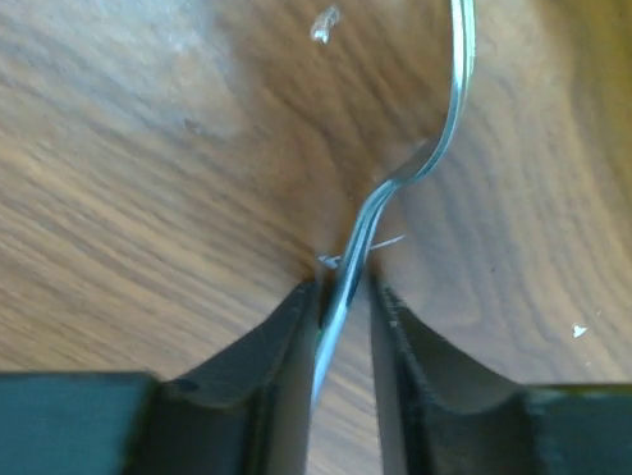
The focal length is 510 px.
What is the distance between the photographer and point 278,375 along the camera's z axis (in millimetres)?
85

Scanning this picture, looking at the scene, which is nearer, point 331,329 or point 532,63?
point 532,63

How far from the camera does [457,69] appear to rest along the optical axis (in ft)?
0.369

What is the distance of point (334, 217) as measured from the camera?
0.137 m

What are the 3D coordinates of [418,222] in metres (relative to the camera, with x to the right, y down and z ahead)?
(0.029, -0.004, 0.138)

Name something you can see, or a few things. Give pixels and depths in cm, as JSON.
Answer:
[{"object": "fork", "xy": [457, 80], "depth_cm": 11.4}]

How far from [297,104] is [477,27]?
0.044 metres

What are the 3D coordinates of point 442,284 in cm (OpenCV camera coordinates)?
(3.9, 1.5, 15.3)

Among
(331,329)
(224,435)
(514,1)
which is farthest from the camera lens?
(331,329)

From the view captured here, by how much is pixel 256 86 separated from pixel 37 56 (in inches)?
1.85

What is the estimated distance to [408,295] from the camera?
15.5 centimetres

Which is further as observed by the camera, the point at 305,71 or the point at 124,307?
the point at 124,307

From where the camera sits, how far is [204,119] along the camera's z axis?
4.71 inches

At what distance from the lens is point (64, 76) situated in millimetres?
113

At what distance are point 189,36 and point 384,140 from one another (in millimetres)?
50

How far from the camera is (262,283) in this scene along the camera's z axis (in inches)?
5.94

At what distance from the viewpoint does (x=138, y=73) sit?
0.113 metres

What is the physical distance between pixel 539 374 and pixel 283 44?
0.146 metres
